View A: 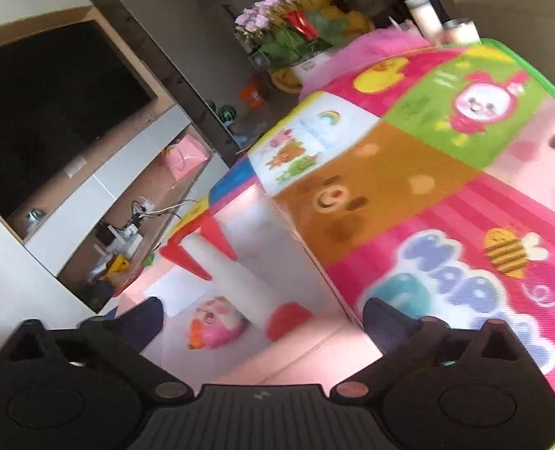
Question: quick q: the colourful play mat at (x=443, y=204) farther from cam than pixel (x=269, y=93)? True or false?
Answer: false

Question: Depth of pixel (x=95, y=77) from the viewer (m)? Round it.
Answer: 1.6 metres

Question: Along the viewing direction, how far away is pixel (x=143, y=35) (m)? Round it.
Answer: 2.1 metres

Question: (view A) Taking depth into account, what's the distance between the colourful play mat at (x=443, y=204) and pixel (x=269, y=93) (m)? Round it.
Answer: 4.4 metres

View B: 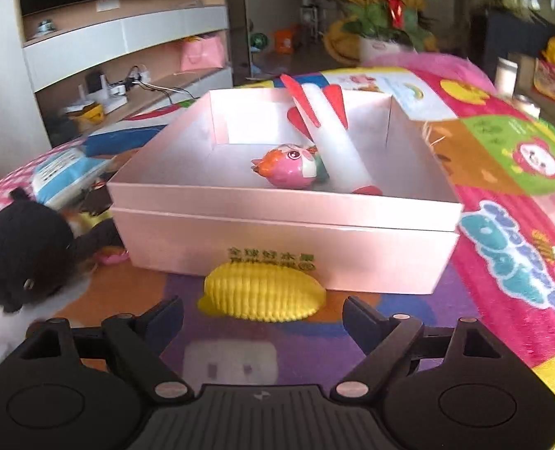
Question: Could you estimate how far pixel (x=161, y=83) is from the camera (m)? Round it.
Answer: 1.7 metres

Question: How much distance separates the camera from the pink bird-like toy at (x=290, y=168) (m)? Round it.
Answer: 0.2 metres

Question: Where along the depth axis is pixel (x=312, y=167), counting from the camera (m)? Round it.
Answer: 0.2 metres

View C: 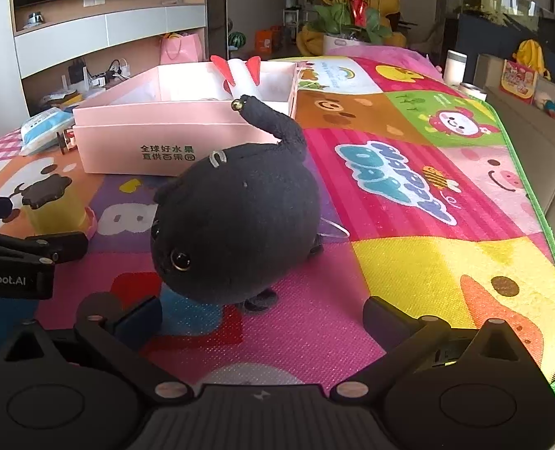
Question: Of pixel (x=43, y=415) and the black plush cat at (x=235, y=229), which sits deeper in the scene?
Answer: the black plush cat at (x=235, y=229)

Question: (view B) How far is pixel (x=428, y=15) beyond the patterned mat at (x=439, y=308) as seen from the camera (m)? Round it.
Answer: 3.1 metres

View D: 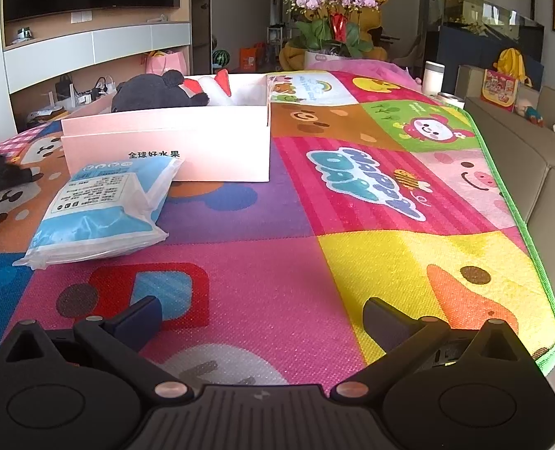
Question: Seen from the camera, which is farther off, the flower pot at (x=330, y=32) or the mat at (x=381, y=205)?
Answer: the flower pot

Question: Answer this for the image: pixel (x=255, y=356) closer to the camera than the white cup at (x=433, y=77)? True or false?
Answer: true

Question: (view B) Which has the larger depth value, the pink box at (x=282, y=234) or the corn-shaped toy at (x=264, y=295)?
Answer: the pink box

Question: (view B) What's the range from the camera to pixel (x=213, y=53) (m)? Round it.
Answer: 1.9 metres

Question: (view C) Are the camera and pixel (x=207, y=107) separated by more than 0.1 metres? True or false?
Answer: true

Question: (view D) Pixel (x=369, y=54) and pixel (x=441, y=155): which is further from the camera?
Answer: pixel (x=369, y=54)

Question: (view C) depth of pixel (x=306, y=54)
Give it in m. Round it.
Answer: 1.8 metres

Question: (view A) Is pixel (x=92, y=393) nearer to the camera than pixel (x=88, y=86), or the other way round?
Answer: pixel (x=92, y=393)

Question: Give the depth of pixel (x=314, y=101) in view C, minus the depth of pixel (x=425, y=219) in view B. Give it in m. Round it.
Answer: 0.3 metres

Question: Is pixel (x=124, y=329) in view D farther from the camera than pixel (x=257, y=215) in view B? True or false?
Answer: false

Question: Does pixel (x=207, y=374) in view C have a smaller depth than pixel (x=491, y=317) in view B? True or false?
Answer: true

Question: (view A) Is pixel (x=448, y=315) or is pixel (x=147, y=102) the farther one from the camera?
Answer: pixel (x=147, y=102)

